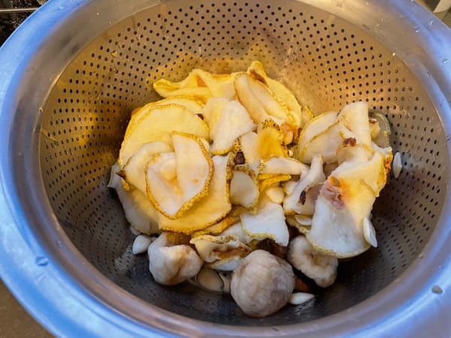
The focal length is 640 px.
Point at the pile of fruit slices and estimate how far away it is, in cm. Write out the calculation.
Location: (249, 172)
Edge pixels: (111, 172), (388, 172)
Apparent size = 388 - 111 = 277 px
Physical size ≈ 16.2 cm
Depth = focal length × physical size / apparent size = 640 × 16.2 / 277 = 37.4 cm
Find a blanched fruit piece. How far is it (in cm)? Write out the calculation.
Location: (160, 128)
Edge pixels: (122, 141), (197, 116)
Apparent size = √((197 - 122)² + (141 - 116)²) = 79 px
Physical size ≈ 4.8 cm
Depth = focal length × physical size / apparent size = 640 × 4.8 / 79 = 38.9 cm
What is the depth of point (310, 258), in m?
0.355
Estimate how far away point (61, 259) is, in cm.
30.5
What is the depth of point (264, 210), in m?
0.370
